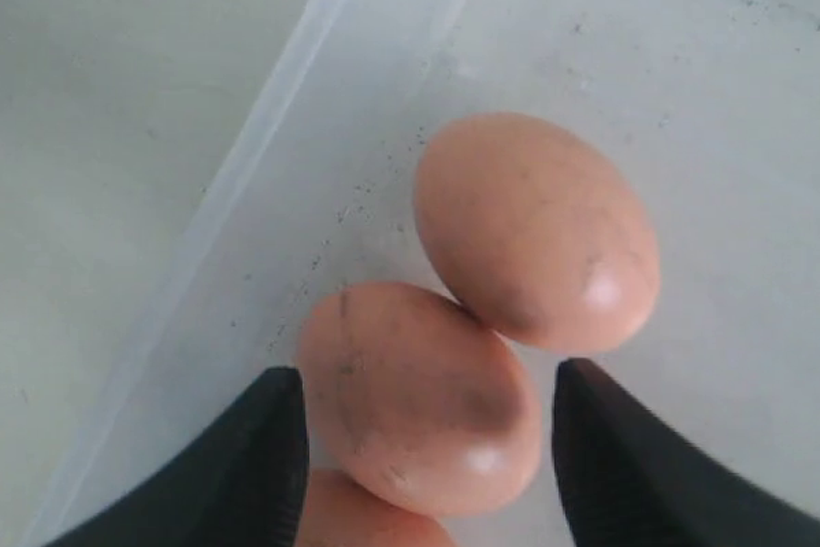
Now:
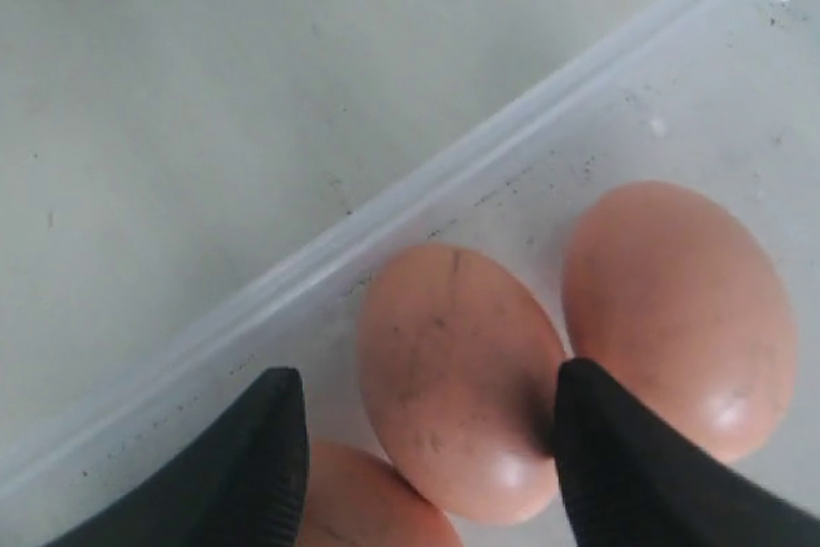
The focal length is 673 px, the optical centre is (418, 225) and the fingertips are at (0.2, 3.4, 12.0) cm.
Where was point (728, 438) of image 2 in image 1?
[615, 314]
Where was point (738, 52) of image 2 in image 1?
out of view
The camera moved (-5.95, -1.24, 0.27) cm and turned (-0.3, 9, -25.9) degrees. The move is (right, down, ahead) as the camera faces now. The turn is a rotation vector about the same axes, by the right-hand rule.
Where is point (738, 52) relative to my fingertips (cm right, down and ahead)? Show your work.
Match in image 1: out of view, so can't triangulate
Estimated depth ≈ 17.4 cm
Right of the camera = (x - centre x) · depth / focal length = (738 - 418) · 17.4 / 673 = 8.3 cm
Down from the camera = (y - centre y) · depth / focal length = (52 - 225) · 17.4 / 673 = -4.5 cm
Offset = (right, down, depth) - fingertips = (8.3, -4.5, 17.4) - (0.2, 3.4, 12.0) = (8.1, -7.9, 5.4) cm
Would the fingertips close on that exact spot? no
